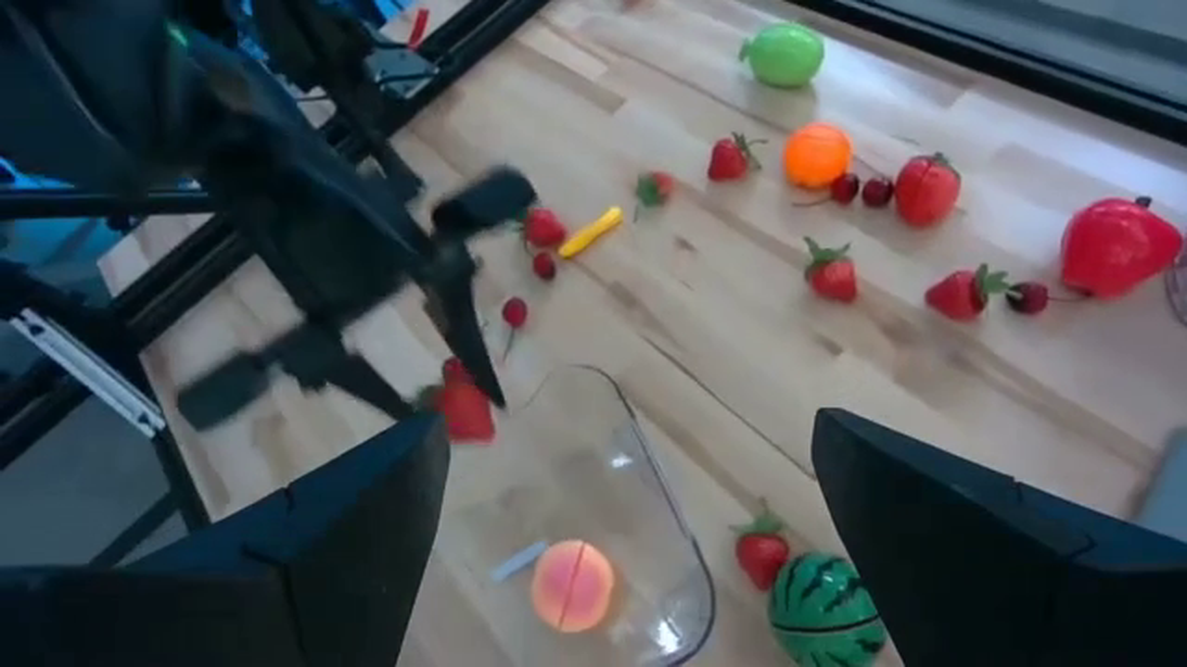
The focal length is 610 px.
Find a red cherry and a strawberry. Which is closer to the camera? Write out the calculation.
Red cherry: pixel (516, 306), depth ≈ 50.7 cm
Strawberry: pixel (829, 275), depth ≈ 42.9 cm
Compare the depths: 42.9 < 50.7
Closer: strawberry
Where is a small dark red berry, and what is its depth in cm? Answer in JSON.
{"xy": [1028, 297], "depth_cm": 39.9}
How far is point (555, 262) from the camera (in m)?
0.535
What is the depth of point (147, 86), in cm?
18.3
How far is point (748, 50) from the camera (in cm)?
55.4
